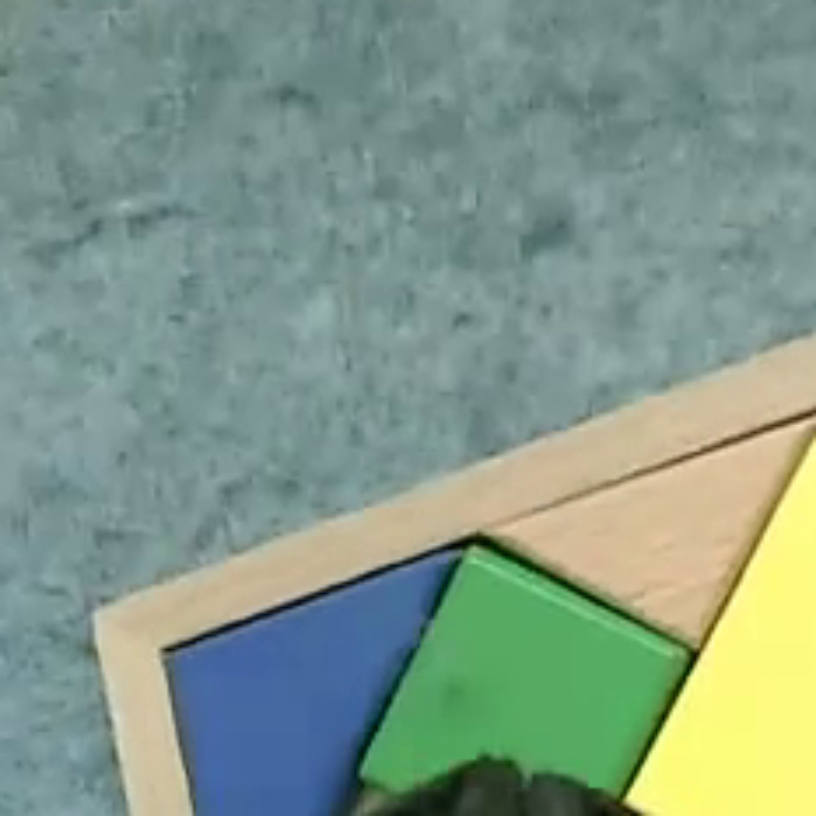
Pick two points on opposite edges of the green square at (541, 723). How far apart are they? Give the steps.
Actual size ≈ 3.5 cm
Opposite edges: (407, 658), (634, 769)
Size in pixels = √((634 - 407)² + (769 - 658)²) = 253 px
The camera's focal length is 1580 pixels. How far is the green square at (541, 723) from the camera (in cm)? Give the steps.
Depth = focal length · actual size / size in pixels = 1580 · 3.5 / 253 = 21.9 cm
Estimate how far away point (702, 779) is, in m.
0.199
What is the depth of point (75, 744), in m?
0.239
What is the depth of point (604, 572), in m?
0.207
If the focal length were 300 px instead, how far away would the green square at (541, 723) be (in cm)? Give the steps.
Depth = focal length · actual size / size in pixels = 300 · 3.5 / 253 = 4.2 cm
